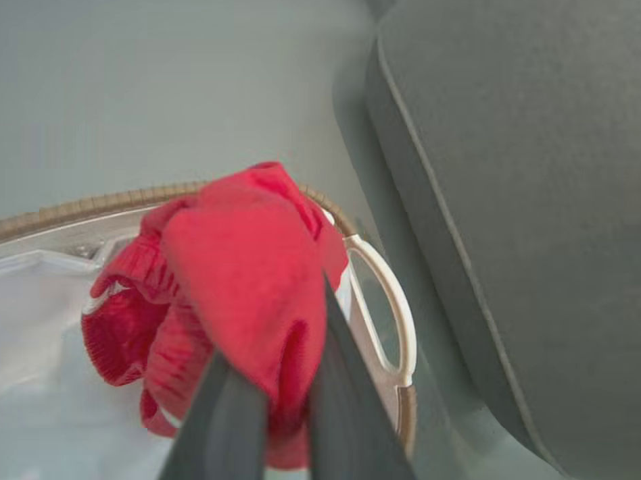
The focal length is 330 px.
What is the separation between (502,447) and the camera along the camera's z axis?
0.501 m

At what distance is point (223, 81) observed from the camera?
377mm

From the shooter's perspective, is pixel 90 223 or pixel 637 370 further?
pixel 637 370

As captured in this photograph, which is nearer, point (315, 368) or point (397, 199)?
point (315, 368)

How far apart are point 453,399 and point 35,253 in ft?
1.632

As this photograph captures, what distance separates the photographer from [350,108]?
0.475m

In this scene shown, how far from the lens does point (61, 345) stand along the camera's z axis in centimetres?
20.7

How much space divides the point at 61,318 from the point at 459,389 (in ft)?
1.574

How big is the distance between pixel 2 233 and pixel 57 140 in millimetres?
179

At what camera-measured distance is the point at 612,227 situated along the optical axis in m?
0.263

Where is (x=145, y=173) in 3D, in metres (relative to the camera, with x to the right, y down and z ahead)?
(-0.176, -0.067, 0.311)

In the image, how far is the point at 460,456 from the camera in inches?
18.00

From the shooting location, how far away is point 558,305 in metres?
0.304

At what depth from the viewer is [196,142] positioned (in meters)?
0.346

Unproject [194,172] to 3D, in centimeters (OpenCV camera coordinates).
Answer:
(-13.4, -7.3, 33.8)

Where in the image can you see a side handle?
(392, 312)

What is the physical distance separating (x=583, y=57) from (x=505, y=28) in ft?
0.209

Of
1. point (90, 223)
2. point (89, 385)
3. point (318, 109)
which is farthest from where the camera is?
point (318, 109)
